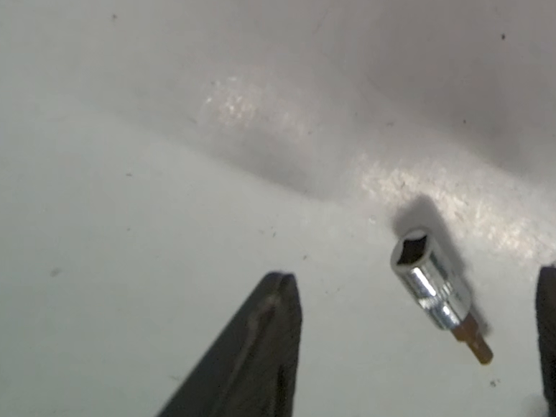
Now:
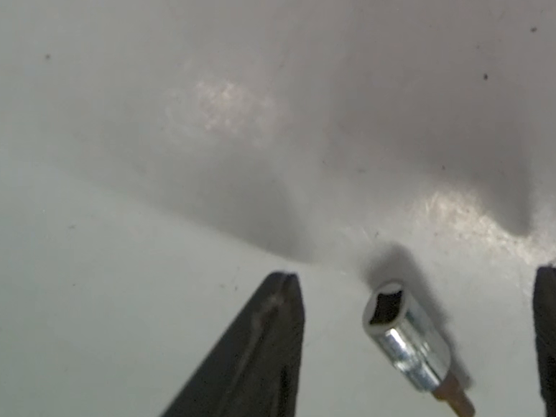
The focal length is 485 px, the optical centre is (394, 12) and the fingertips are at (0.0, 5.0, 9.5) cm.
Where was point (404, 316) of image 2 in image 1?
[428, 257]
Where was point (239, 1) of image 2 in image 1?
out of view
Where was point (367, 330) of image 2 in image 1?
[395, 269]
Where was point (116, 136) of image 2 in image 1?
[170, 91]
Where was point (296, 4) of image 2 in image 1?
out of view
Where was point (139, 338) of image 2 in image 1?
[183, 284]
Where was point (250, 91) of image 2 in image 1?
[290, 50]
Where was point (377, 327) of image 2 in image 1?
[403, 267]
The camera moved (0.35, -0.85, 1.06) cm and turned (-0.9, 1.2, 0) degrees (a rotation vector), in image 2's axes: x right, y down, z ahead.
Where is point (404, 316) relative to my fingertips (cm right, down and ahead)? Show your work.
Match in image 1: (428, 257)
Lens distortion: small
With the camera's turn undone = (428, 257) rotated by (0.9, -1.2, 0) degrees = (418, 247)
Disparity in y = 247 - 316 = -69 px
Pixels from centre = 247 - 12 = 235 px
Depth = (focal length · move down - pixels from centre · move ahead) / disparity = (485 · (-0.85) - 235 · 1.06) / (-69) = (-412.25 - 249.1) / (-69) = -661.35 / (-69) = 9.6 cm
Right of the camera ≈ 0.2 cm
Down from the camera ≈ 5.6 cm
From the fingertips = (right, down, depth) - fingertips = (0.2, 5.6, 9.6) - (0.0, 5.0, 9.5) = (0.2, 0.6, 0.1) cm
Would closing now pinch that exact spot? yes
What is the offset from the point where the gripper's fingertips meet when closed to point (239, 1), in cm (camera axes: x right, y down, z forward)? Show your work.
Match in image 1: out of view, so can't triangulate
Depth ≈ 8.9 cm
Right of the camera = (x - centre x) · depth / focal length = (239 - 394) · 8.9 / 485 = -2.8 cm
Down from the camera = (y - centre y) · depth / focal length = (1 - 12) · 8.9 / 485 = -0.2 cm
From the fingertips = (right, down, depth) - fingertips = (-2.8, -0.2, 8.9) - (0.0, 5.0, 9.5) = (-2.8, -5.2, -0.6) cm
Would closing now pinch that exact spot? no
